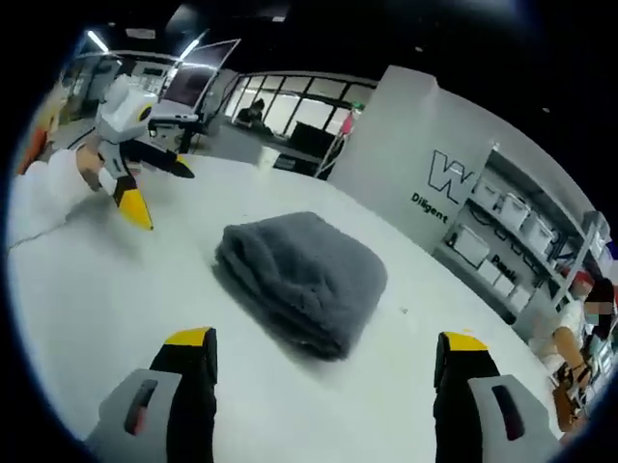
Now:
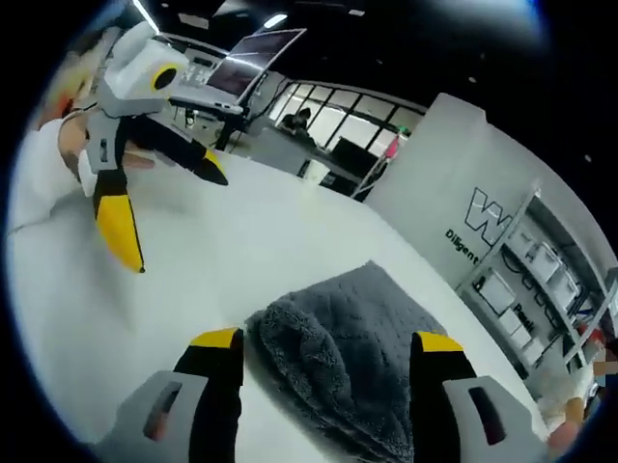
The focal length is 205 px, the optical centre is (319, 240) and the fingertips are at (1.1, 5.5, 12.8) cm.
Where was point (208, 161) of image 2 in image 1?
[178, 163]
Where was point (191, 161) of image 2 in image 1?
[167, 165]
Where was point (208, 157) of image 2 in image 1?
[179, 160]
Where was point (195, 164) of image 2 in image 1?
[170, 166]
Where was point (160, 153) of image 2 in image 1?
[145, 163]
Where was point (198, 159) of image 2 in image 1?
[171, 162]
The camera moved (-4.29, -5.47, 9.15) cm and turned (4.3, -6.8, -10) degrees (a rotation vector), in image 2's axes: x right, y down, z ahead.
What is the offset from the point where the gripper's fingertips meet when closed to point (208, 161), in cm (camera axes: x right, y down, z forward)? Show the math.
Match in image 1: (178, 163)
Lens distortion: too large to triangulate
Depth ≈ 19.1 cm
Right of the camera ≈ -12.5 cm
Down from the camera ≈ -8.9 cm
Offset = (right, down, depth) - fingertips = (-12.5, -8.9, 19.1) - (1.1, 5.5, 12.8) = (-13.6, -14.4, 6.3) cm
Between the fingers? no
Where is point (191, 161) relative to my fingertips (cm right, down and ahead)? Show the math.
Match in image 1: (167, 165)
Lens distortion: too large to triangulate
Depth ≈ 17.9 cm
Right of the camera ≈ -14.0 cm
Down from the camera ≈ -8.7 cm
Offset = (right, down, depth) - fingertips = (-14.0, -8.7, 17.9) - (1.1, 5.5, 12.8) = (-15.1, -14.2, 5.1) cm
Between the fingers? no
